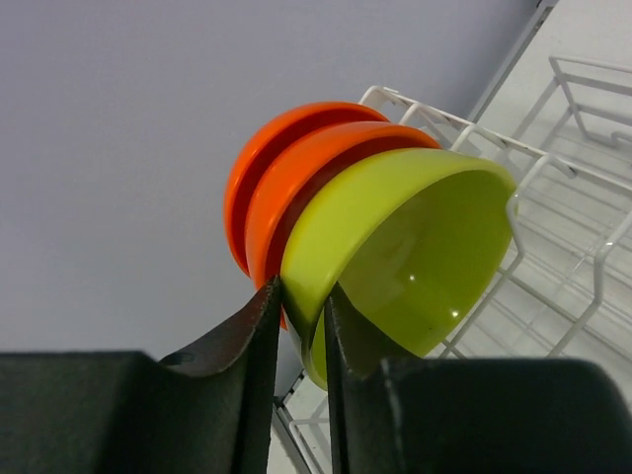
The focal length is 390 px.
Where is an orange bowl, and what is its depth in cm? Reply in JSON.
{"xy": [306, 167], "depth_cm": 14.7}
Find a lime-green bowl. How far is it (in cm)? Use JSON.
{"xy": [409, 227], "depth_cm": 21.3}
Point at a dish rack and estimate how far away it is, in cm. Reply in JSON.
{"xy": [556, 300], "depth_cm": 36.4}
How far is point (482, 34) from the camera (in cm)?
47.3
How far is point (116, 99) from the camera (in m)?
0.31
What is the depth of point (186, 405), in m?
0.05
